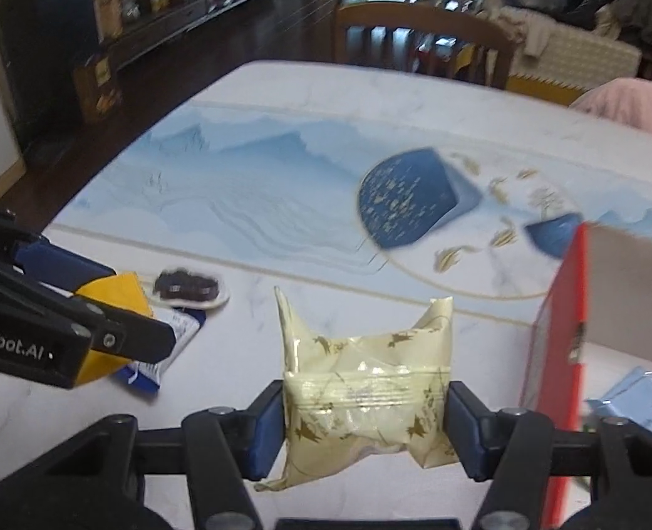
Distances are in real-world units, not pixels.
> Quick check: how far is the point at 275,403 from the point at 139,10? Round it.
3.23 m
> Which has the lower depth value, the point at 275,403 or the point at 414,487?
the point at 275,403
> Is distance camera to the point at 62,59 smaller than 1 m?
no
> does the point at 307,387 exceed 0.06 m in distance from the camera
yes
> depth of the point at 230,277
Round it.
0.39 m
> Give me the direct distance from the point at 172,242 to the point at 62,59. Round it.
2.13 m
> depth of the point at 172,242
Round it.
0.42 m
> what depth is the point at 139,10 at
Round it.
2.57 m
